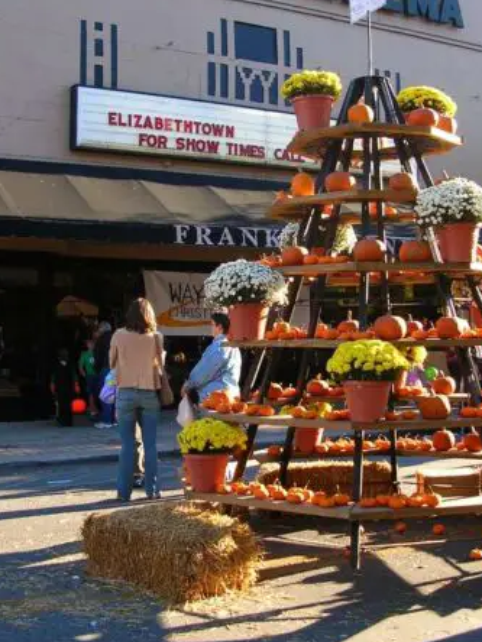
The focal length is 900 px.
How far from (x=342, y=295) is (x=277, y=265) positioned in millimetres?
7773

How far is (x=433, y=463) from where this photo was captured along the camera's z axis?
11633 millimetres

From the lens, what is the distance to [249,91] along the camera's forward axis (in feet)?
59.7

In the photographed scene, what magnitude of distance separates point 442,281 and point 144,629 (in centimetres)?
337

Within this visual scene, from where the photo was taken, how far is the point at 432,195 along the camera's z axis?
6550mm

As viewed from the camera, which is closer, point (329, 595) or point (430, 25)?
point (329, 595)

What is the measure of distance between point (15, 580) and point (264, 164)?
1302cm

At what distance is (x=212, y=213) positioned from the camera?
1587cm

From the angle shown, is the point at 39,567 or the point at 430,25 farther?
the point at 430,25

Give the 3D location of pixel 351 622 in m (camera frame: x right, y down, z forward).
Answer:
(0.63, 1.73, 5.24)

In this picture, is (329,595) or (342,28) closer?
(329,595)

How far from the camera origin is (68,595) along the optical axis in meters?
5.78

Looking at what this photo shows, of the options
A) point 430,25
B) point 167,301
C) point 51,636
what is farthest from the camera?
point 430,25

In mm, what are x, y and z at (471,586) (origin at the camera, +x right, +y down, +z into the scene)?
(1513, 1744, 5993)

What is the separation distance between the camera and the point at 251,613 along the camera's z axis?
17.6ft

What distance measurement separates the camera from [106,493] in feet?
31.1

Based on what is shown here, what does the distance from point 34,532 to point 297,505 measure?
2.66 meters

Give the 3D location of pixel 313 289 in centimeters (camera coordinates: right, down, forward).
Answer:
(58, -25, 721)

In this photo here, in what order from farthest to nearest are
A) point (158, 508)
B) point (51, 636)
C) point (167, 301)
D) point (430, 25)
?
point (430, 25), point (167, 301), point (158, 508), point (51, 636)

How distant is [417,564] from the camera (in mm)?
6539

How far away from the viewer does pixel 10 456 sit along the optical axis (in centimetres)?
1213

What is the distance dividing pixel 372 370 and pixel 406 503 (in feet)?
2.93

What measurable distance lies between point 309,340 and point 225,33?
1303 centimetres
